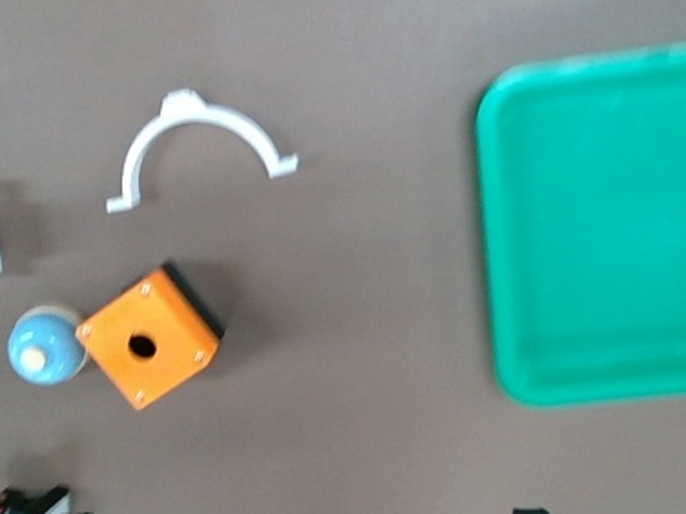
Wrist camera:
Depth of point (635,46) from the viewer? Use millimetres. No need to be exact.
518
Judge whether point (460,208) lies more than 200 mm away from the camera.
yes
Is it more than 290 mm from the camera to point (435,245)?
yes
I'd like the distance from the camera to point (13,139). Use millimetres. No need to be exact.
557
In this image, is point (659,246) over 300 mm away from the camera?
yes
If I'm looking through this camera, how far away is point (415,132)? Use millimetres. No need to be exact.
541
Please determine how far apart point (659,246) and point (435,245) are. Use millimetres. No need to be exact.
177
